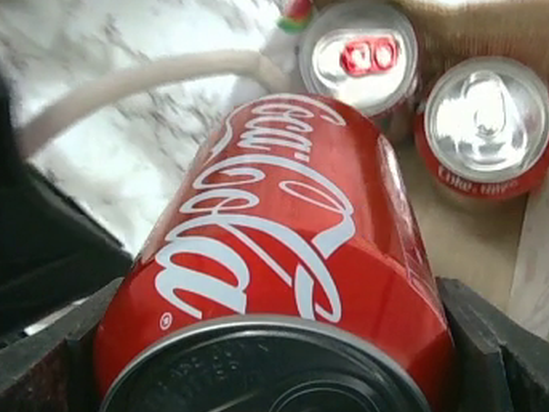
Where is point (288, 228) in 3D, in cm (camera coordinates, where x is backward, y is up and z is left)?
(-11.1, -0.4, -0.3)

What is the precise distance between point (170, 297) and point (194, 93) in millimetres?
351

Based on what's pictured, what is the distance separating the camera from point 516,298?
13.47 inches

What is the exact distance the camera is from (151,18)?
456 millimetres

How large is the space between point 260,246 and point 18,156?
11.7cm

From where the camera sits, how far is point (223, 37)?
43.7 centimetres

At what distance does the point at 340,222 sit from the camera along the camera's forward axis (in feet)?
0.380

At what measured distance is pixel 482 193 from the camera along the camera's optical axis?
27.6 cm

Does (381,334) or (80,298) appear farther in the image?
(80,298)

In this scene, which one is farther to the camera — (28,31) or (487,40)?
(28,31)

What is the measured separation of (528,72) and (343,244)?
193mm

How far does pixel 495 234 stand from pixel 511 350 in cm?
29.1

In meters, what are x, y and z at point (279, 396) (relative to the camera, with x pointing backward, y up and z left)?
(-0.084, -0.026, -0.001)

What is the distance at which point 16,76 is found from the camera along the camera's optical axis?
48.6 centimetres

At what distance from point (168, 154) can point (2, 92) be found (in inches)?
10.31

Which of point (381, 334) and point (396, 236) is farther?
point (396, 236)

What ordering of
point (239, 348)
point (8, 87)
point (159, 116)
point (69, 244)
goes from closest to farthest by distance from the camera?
point (239, 348), point (8, 87), point (69, 244), point (159, 116)

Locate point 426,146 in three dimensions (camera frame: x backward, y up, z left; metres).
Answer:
(-0.281, 0.027, -0.069)

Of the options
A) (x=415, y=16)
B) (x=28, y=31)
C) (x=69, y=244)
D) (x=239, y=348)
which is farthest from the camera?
(x=28, y=31)

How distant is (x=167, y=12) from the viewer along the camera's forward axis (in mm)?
452

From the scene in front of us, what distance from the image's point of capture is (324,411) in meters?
0.074

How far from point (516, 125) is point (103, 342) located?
8.32 inches

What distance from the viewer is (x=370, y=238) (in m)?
0.114
